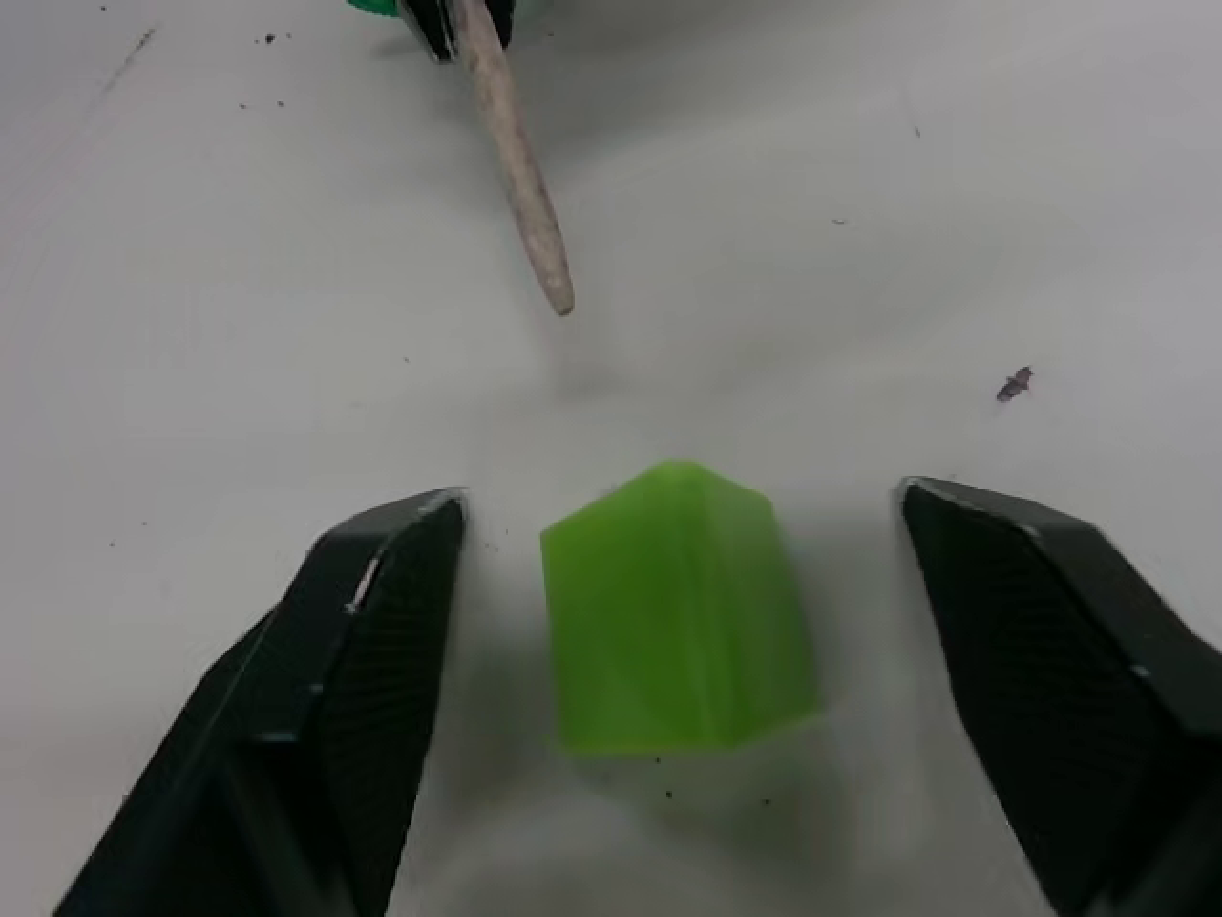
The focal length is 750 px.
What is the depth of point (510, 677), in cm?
9.5
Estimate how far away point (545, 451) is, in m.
0.105
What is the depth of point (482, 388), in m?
0.108
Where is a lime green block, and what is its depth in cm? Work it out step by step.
Pixel: (680, 640)
Edge pixels: (663, 465), (691, 748)
Size in pixels = √((691 − 663)² + (748 − 465)²) = 284 px
Actual size ≈ 3.0 cm
Depth = focal length × actual size / size in pixels = 750 × 3.0 / 284 = 7.9 cm
